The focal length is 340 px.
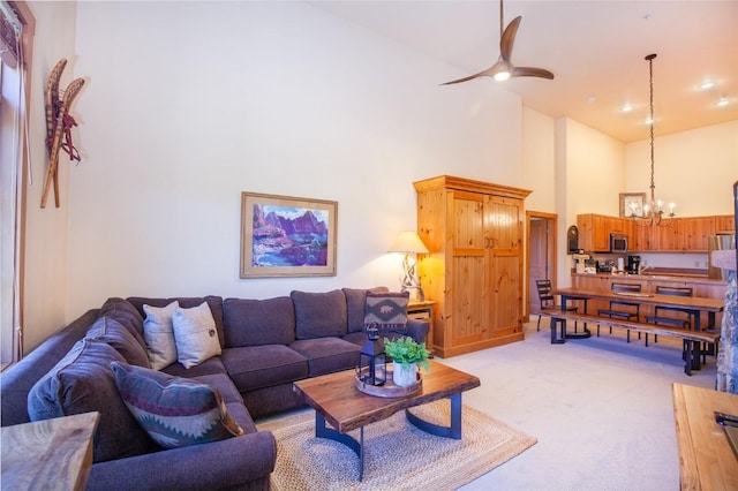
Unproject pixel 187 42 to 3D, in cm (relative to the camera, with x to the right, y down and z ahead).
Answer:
(-176, -197, 333)

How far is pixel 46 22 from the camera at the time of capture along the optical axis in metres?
2.37

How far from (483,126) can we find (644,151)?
17.7 feet

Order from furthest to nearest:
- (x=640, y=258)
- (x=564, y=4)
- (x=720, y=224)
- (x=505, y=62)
(x=640, y=258) → (x=720, y=224) → (x=564, y=4) → (x=505, y=62)

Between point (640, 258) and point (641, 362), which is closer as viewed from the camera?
point (641, 362)

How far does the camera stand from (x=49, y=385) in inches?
45.4

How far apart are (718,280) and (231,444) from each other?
7.91 meters

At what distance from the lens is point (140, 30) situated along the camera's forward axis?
3119 millimetres

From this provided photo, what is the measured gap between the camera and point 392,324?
337 cm

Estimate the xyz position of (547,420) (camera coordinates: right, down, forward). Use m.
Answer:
(1.43, 1.40, 2.76)

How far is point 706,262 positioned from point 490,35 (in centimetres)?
695

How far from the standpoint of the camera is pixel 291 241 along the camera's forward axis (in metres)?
3.83

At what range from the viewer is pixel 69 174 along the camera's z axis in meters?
2.83

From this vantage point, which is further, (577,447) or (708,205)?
(708,205)

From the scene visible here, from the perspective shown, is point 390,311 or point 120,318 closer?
point 120,318

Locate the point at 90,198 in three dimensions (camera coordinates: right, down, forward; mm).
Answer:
(-2359, -396, 2914)

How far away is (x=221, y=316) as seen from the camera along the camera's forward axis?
10.2 ft

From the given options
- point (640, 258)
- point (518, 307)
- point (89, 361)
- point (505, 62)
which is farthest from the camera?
point (640, 258)

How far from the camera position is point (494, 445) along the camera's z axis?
7.79 feet

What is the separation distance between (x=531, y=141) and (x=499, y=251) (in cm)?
304

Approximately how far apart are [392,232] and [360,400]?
2824 millimetres

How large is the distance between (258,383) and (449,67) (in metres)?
5.08

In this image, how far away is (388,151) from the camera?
4621 millimetres
